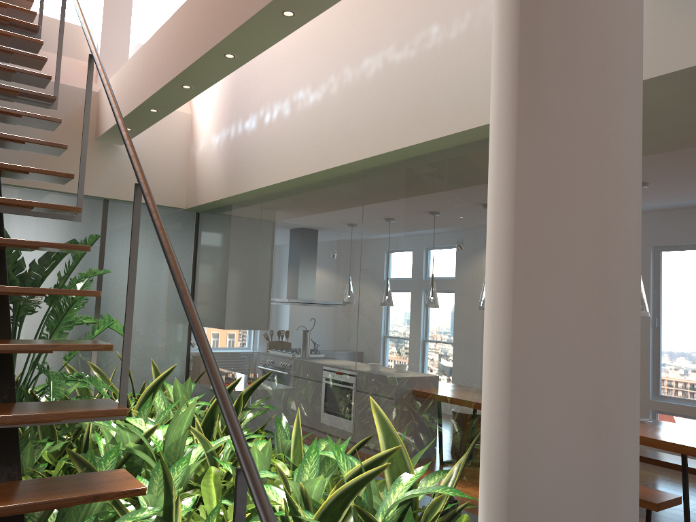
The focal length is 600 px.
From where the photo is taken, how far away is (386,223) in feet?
10.3

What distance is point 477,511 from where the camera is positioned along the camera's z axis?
251 cm

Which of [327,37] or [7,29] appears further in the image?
[7,29]

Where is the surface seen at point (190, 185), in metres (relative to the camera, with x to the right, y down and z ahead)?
(-1.32, -0.63, 5.06)

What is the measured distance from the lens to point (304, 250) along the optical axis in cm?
379

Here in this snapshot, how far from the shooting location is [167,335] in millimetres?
5076

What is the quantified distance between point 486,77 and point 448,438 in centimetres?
155

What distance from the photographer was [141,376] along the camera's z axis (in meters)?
4.94

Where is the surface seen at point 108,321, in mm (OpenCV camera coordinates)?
(-1407, 357, 3540)

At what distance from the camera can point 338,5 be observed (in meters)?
3.42

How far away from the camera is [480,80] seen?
2.50 meters

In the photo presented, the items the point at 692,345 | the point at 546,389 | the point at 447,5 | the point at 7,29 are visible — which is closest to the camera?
the point at 546,389

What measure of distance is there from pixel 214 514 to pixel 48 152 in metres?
1.86

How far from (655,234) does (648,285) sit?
1.88ft

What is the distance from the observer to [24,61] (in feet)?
11.4

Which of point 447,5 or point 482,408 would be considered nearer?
point 482,408

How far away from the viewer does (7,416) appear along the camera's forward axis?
1.54 metres

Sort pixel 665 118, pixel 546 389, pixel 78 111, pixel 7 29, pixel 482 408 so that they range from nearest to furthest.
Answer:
1. pixel 546 389
2. pixel 482 408
3. pixel 665 118
4. pixel 7 29
5. pixel 78 111

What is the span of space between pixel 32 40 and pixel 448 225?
2.73 m

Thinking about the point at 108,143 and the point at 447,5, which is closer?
the point at 447,5

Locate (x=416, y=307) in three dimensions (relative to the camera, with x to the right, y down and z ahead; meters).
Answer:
(0.33, 0.22, 2.91)

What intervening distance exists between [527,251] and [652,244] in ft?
20.3

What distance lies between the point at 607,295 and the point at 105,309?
172 inches
